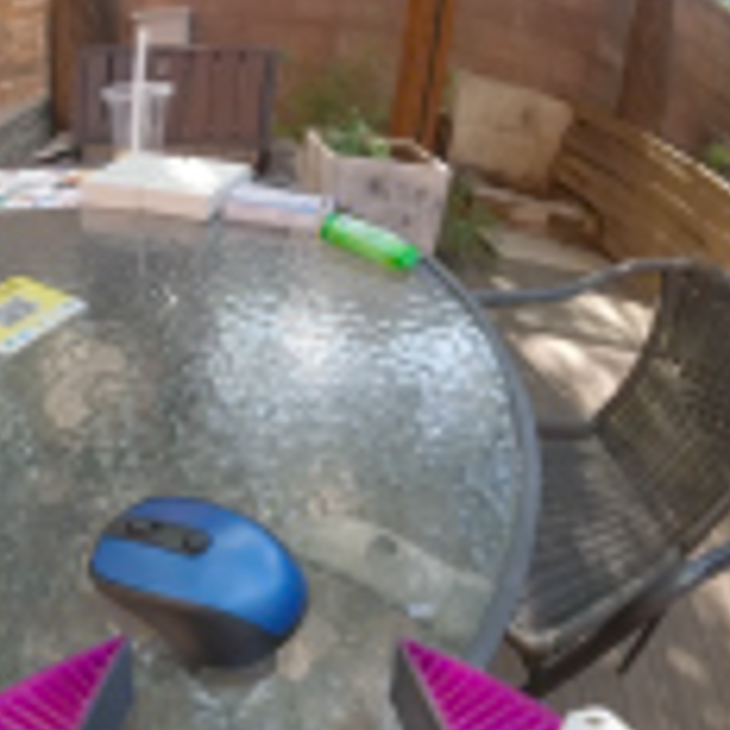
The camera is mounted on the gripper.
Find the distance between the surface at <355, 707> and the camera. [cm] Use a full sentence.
Along the camera's viewing axis, the surface at <355, 707> is 18.7 centimeters out.
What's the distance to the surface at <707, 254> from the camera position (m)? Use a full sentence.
Along the camera's viewing axis, the surface at <707, 254> is 2.280 meters out.
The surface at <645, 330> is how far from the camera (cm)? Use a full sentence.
The range from the camera to the surface at <645, 330> is 243.8 centimeters.
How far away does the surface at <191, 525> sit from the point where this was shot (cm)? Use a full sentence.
The surface at <191, 525> is at a depth of 20.5 centimeters.
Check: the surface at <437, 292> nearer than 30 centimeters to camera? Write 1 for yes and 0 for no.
0
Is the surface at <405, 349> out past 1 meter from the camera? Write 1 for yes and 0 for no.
0
